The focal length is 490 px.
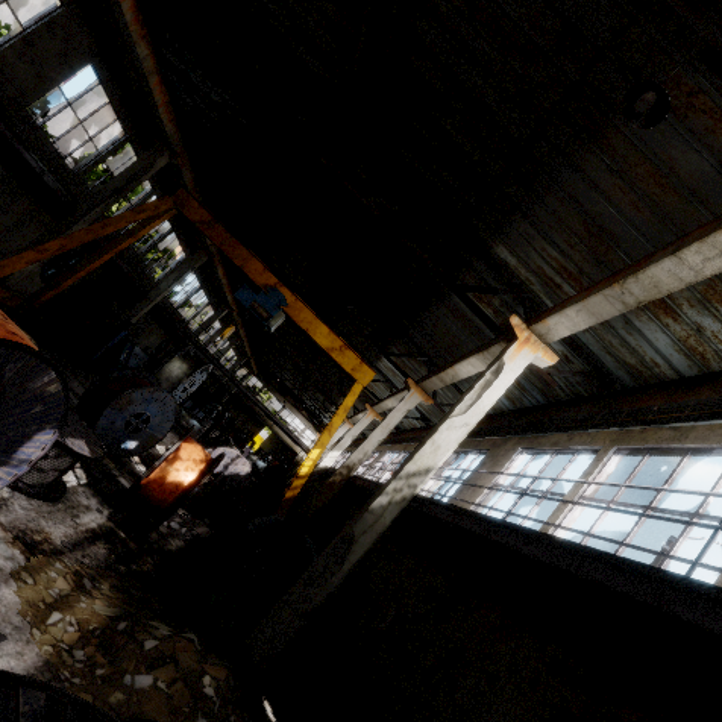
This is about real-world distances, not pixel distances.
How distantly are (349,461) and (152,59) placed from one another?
1320 centimetres

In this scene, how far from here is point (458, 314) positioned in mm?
15069

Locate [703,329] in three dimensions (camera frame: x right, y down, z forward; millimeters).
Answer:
(6121, -545, 8637)

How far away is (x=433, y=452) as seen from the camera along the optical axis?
864cm

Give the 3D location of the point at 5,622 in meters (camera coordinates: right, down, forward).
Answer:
(-3.38, 2.50, 4.57)

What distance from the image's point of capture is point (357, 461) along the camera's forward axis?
16.3m

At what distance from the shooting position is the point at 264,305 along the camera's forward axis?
16.5 m

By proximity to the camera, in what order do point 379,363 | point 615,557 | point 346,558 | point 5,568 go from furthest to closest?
point 379,363
point 346,558
point 5,568
point 615,557

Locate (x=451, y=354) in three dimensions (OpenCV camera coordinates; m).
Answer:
(3.32, -0.23, 17.68)

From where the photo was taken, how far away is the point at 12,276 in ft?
52.0

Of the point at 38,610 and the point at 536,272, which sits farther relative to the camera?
the point at 536,272

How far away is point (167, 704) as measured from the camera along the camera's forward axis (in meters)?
4.80

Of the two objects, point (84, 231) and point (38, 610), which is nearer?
point (38, 610)

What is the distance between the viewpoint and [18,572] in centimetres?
533

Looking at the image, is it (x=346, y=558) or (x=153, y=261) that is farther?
(x=153, y=261)

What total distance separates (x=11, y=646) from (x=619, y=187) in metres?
9.79

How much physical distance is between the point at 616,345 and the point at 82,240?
1553 centimetres

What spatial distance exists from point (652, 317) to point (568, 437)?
3784mm

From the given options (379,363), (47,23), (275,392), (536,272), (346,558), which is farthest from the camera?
(275,392)

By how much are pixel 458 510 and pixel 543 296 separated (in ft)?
21.6

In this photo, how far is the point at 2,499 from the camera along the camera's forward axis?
635cm

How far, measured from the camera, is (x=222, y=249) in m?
17.0

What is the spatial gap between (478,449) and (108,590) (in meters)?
12.9
